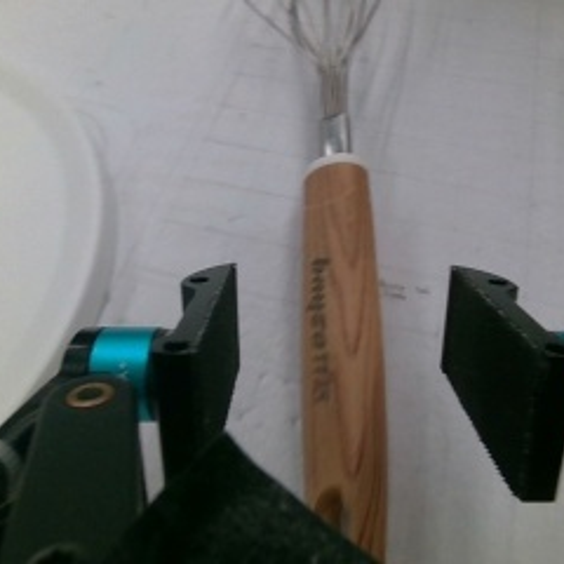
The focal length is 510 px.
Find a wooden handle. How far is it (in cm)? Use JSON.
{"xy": [339, 330], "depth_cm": 13.1}
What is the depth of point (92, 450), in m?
0.06
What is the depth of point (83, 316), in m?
0.15
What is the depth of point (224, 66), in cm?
21.6
